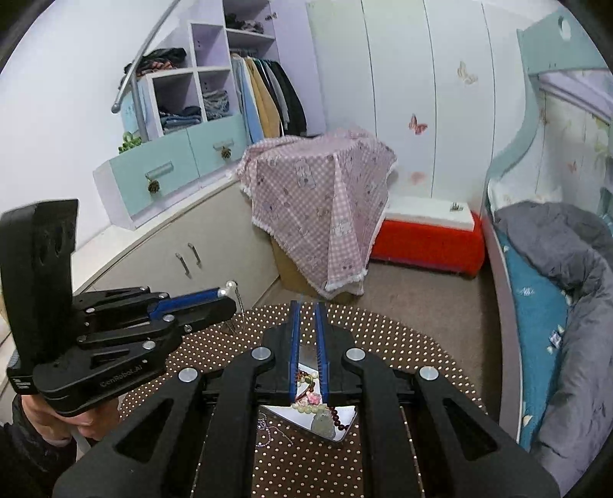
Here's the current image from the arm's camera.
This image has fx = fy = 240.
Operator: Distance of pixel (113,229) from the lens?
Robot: 81.2 centimetres.
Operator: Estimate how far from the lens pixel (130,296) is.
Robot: 13.6 centimetres.
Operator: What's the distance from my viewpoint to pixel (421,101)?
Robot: 109.4 centimetres.
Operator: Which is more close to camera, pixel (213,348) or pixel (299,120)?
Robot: Pixel (213,348).
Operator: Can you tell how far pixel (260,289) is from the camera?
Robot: 132.4 centimetres.
